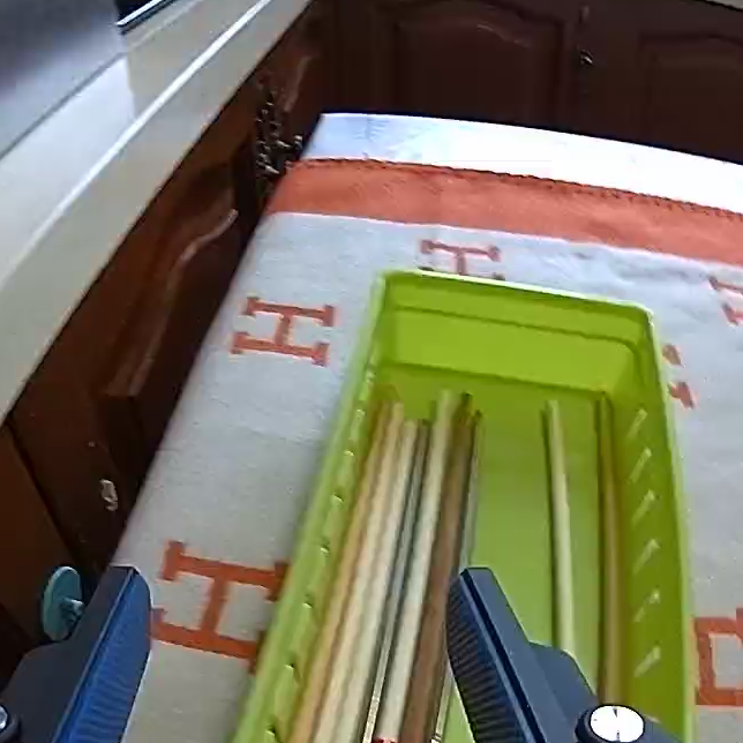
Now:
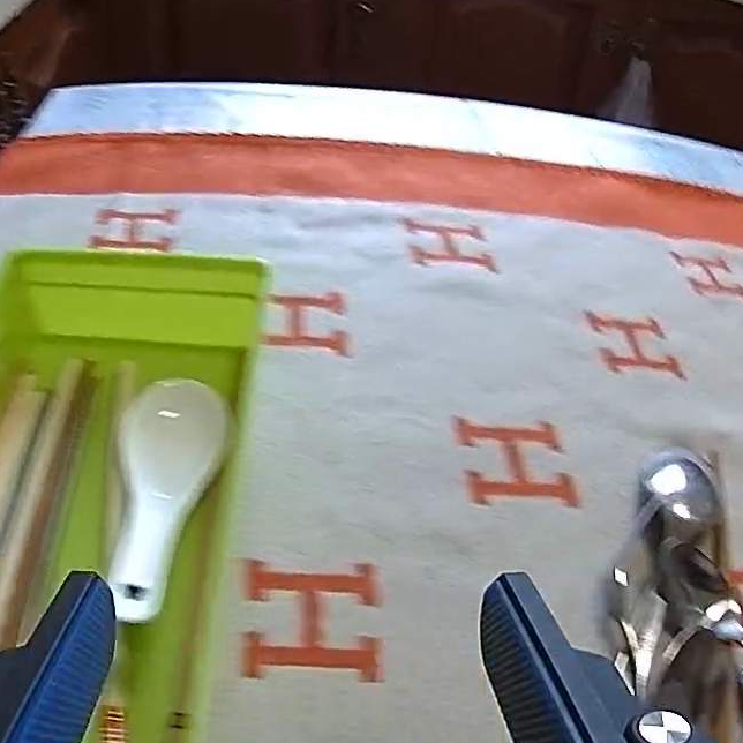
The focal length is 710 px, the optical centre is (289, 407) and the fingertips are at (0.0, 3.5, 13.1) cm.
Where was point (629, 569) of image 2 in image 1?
out of view
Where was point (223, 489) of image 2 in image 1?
[612, 532]
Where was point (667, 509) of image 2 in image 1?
out of view
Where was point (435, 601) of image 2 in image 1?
out of view
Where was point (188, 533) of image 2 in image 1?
[590, 574]
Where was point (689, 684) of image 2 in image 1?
out of view
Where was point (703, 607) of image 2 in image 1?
out of view
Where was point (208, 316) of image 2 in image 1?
[581, 358]
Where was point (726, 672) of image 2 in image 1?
out of view
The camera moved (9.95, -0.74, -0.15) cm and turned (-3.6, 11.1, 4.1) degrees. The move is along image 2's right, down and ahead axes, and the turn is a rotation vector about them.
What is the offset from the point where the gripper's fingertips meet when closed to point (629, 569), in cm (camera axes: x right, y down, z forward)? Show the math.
Same point in image 1: out of view, so can't triangulate
Estimated depth ≈ 24.9 cm
Right of the camera ≈ 13.2 cm
Down from the camera ≈ 6.3 cm
From the fingertips = (right, down, depth) - fingertips = (13.2, 6.3, 24.9) - (0.0, 3.5, 13.1) = (13.2, 2.8, 11.8) cm
If I closed now, would that point be between the fingertips? no
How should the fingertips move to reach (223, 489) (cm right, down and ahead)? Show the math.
Same point in image 1: (612, 532)
Lens distortion: too large to triangulate
Estimated depth ≈ 26.0 cm
Right of the camera = (x - centre x) * depth / focal length = (223 - 289) * 26.0 / 710 = -2.4 cm
Down from the camera = (y - centre y) * depth / focal length = (489 - 407) * 26.0 / 710 = 3.0 cm
From the fingertips = (right, down, depth) - fingertips = (-2.4, 3.0, 26.0) - (0.0, 3.5, 13.1) = (-2.4, -0.5, 12.9) cm
If I closed now, would that point be between the fingertips? no
